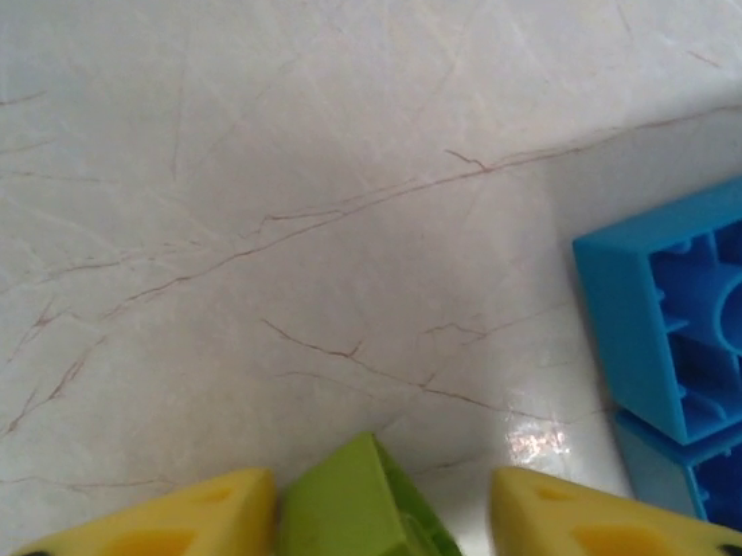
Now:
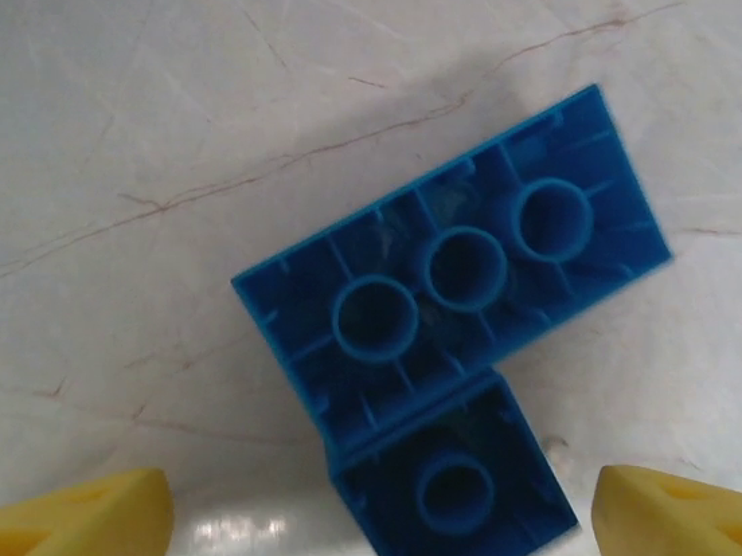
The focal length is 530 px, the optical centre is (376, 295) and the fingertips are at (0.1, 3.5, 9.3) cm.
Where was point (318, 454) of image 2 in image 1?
[597, 434]
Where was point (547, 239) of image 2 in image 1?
out of view
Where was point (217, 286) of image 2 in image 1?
[525, 258]
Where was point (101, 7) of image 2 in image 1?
out of view
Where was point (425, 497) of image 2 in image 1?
out of view
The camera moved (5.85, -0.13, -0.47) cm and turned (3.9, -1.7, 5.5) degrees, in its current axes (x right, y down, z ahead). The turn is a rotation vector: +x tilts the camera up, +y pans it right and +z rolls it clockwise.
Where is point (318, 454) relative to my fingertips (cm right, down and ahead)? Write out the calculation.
In image 1: (597, 434)
Lens distortion: small
With the camera's turn undone = (597, 434) rotated by (-3.9, 1.7, -5.5) degrees = (635, 452)
Disparity in x = 635 - 318 = 317 px
Pixels from centre = 635 - 376 = 259 px
Depth = (focal length * move right - pixels from centre * move ahead) / disparity = (530 * 5.85 - 259 * (-0.47)) / 317 = (3100.5 - (-121.73)) / 317 = 3222.23 / 317 = 10.2 cm
Right of the camera = (x - centre x) * depth / focal length = (318 - 376) * 10.2 / 530 = -1.1 cm
Down from the camera = (y - centre y) * depth / focal length = (454 - 295) * 10.2 / 530 = 3.1 cm
From the fingertips = (right, down, depth) - fingertips = (-1.1, 3.1, 10.2) - (0.1, 3.5, 9.3) = (-1.2, -0.4, 0.9) cm
Would the fingertips close on that exact spot? maybe
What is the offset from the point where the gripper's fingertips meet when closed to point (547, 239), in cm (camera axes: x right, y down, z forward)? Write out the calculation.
In image 1: out of view, so can't triangulate
Depth by eye ≈ 8.8 cm
Right of the camera = (x - centre x) * depth / focal length = (547 - 376) * 8.8 / 530 = 2.8 cm
Down from the camera = (y - centre y) * depth / focal length = (239 - 295) * 8.8 / 530 = -0.9 cm
From the fingertips = (right, down, depth) - fingertips = (2.8, -0.9, 8.8) - (0.1, 3.5, 9.3) = (2.7, -4.4, -0.5) cm
Would the fingertips close on that exact spot? no
